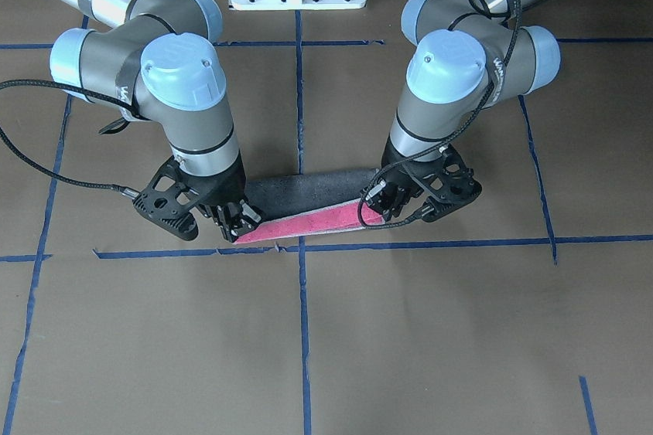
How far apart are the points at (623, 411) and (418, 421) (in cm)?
29.2
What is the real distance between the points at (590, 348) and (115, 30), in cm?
76.9
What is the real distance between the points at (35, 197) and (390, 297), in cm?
58.1
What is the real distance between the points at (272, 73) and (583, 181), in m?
0.57
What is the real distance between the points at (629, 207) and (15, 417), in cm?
97.7
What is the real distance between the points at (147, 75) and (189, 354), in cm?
42.8
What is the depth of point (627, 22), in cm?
106.0
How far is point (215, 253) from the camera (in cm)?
82.4
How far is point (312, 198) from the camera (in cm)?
86.0
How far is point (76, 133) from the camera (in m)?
0.90
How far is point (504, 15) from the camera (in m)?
0.72
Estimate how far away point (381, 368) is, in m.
0.77
